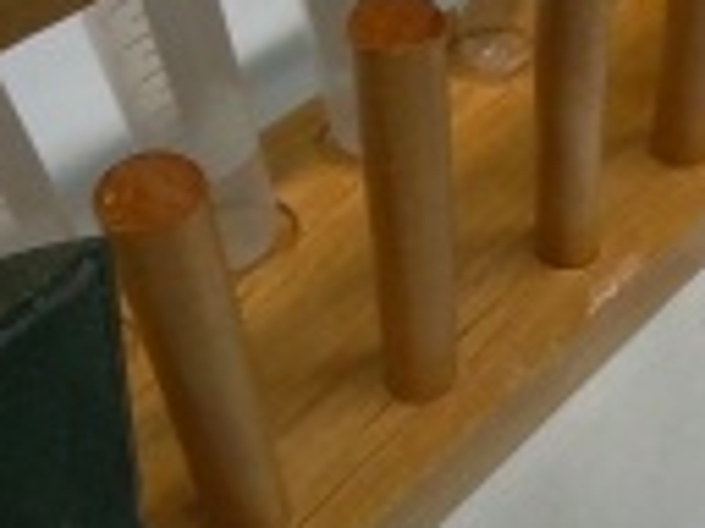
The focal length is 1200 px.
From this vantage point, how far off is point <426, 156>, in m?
0.131 m
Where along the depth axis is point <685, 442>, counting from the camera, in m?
0.170 m
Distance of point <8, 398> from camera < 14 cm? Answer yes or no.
yes
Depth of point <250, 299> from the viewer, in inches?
7.0 in
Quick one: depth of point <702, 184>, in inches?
7.3 in
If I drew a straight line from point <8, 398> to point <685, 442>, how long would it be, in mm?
116 mm
